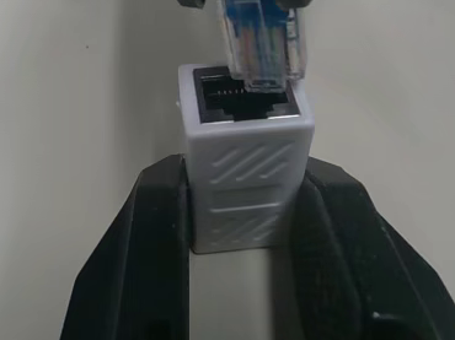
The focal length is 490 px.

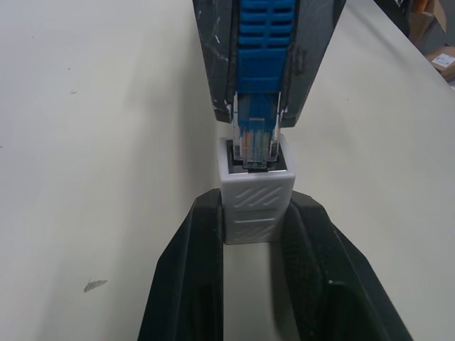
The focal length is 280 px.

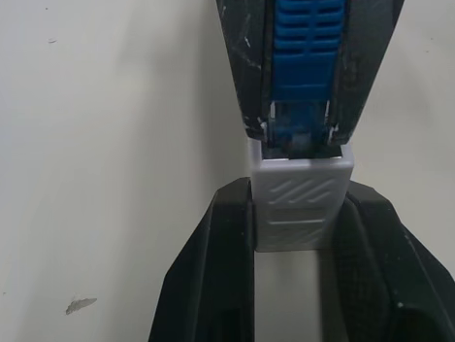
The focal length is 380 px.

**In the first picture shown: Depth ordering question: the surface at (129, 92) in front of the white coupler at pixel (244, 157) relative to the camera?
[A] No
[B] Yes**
A

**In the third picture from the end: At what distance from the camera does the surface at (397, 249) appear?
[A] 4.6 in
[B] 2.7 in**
B

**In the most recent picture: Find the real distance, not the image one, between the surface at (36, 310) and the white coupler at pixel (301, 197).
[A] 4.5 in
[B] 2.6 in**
B

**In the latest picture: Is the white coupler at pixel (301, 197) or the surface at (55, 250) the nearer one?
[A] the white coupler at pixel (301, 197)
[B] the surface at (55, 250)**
A

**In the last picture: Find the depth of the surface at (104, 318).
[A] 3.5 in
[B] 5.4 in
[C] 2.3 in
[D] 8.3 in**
A

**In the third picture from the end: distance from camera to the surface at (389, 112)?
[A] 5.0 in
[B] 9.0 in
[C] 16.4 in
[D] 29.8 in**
A

